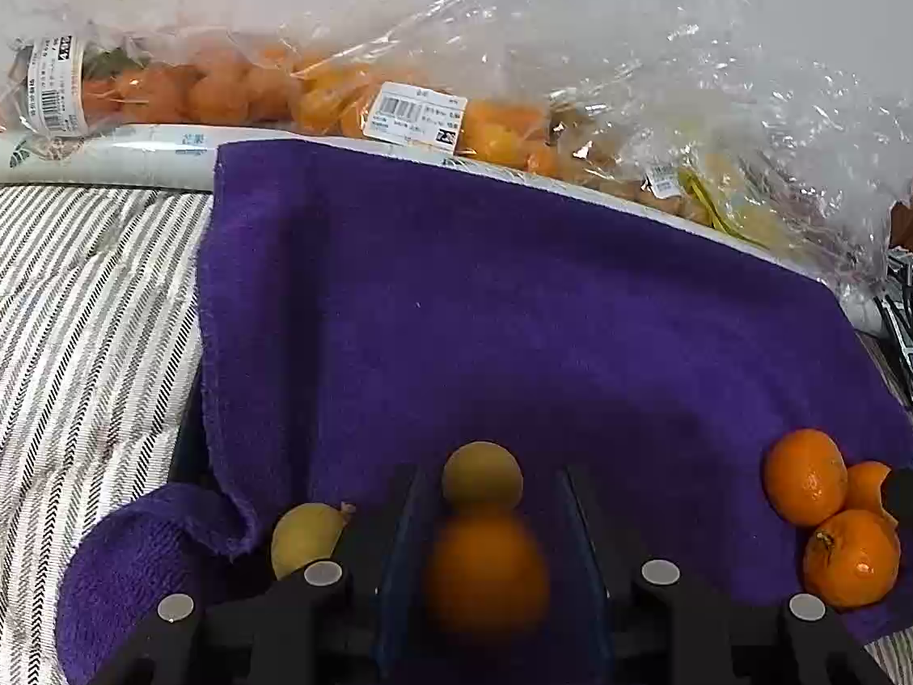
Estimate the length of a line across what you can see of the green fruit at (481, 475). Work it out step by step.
Physical size ≈ 2.2 cm
Edge pixels: (442, 475), (522, 475)
Size in pixels = 522 - 442 = 80 px
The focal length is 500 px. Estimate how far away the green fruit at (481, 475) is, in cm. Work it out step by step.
Distance = focal length * physical size / size in pixels = 500 * 2.2 / 80 = 13.8 cm
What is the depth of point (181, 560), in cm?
8.5
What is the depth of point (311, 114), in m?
0.26
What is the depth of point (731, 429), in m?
0.21
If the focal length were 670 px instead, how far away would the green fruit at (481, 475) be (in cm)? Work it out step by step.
Distance = focal length * physical size / size in pixels = 670 * 2.2 / 80 = 18.4 cm
